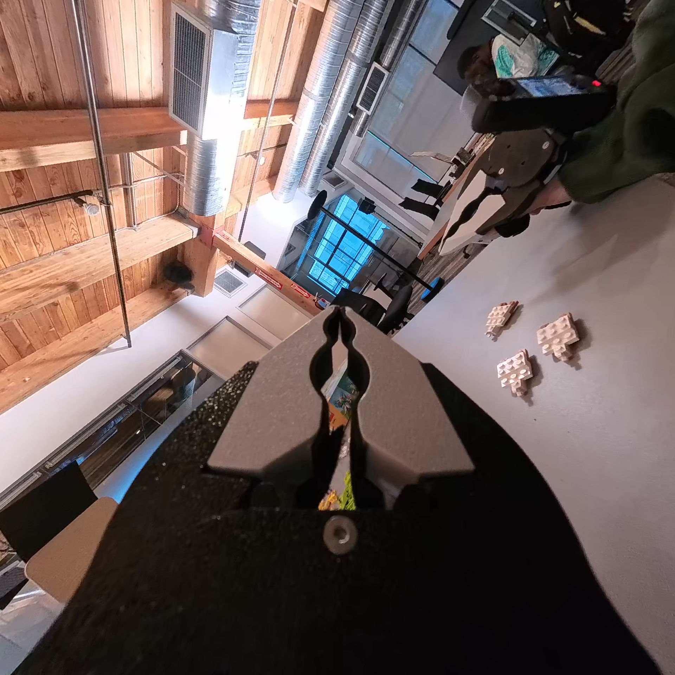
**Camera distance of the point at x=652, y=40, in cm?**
20

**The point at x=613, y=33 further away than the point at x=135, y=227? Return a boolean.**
false

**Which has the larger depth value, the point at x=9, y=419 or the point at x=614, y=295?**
point at x=9, y=419

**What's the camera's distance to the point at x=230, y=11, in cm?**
189

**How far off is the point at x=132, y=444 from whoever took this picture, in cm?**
337

